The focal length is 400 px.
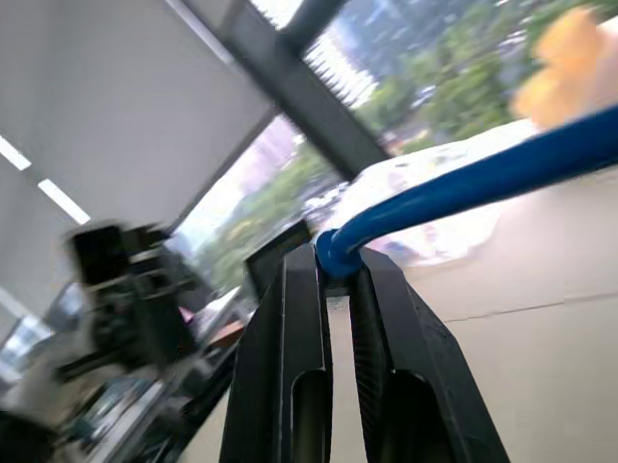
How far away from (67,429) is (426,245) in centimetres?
39.6

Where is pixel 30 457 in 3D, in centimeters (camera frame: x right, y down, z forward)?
(-19.9, 16.2, 27.5)

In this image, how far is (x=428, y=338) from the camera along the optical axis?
0.066 meters

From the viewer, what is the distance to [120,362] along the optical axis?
25.4 centimetres

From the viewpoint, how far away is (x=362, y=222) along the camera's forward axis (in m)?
0.070

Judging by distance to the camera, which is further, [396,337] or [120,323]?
[120,323]

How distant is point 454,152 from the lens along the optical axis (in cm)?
55.2

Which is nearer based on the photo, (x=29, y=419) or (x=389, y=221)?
(x=389, y=221)

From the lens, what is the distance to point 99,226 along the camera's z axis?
263 mm

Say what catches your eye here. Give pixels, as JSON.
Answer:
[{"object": "thin bright-blue Ethernet cable", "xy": [468, 185]}]

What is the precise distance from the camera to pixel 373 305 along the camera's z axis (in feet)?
0.237

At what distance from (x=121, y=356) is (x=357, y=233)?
237 mm

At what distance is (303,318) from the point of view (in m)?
0.069

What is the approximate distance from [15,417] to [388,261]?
0.328 meters

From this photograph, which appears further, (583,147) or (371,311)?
(371,311)

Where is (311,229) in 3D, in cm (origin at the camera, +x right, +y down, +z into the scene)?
(0.5, -0.3, 78.5)

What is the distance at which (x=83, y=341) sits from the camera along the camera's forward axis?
265 mm
